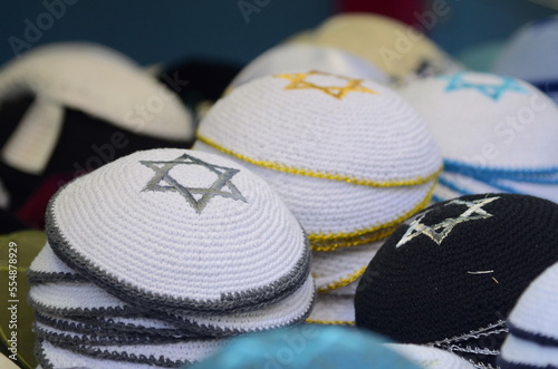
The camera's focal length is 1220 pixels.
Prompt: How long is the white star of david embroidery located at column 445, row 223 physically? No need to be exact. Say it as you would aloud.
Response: seven centimetres

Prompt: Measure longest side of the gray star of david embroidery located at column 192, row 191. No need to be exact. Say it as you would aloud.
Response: six centimetres

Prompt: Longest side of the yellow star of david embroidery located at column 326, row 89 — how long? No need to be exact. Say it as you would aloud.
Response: seven centimetres

